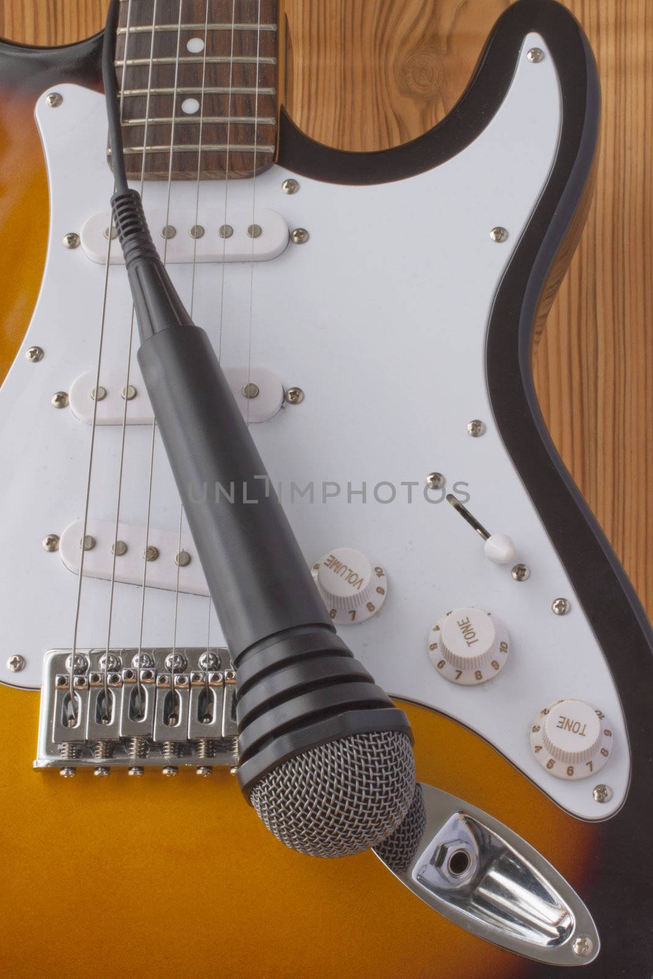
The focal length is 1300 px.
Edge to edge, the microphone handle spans 27 millimeters.
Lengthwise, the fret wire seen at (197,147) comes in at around 66 millimeters.
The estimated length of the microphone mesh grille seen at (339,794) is 43 millimeters.
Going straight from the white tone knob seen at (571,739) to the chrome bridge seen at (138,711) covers 138 millimeters.
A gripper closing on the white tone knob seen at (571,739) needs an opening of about 26 millimeters.
